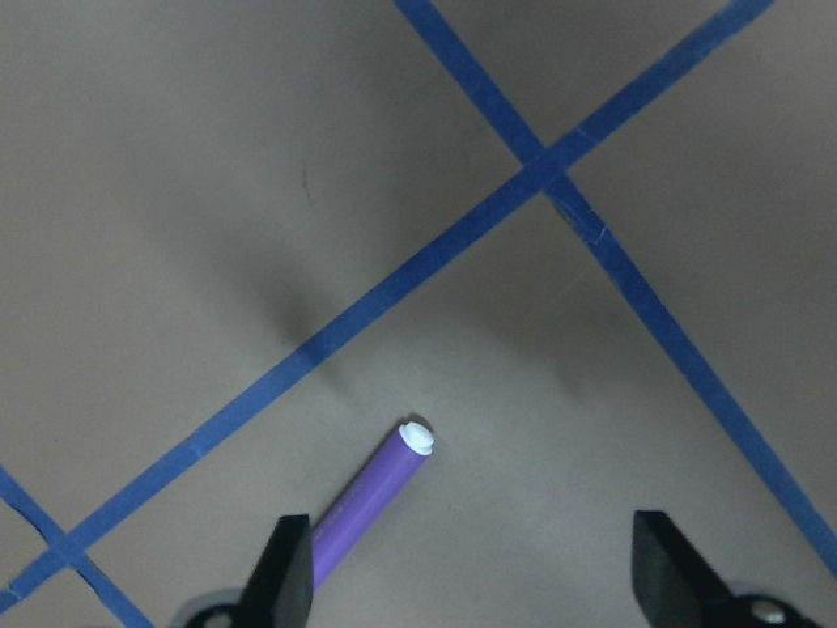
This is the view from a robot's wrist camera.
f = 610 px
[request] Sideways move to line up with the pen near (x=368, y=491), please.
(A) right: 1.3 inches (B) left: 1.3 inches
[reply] B
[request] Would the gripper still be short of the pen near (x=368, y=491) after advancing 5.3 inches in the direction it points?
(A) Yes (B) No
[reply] B
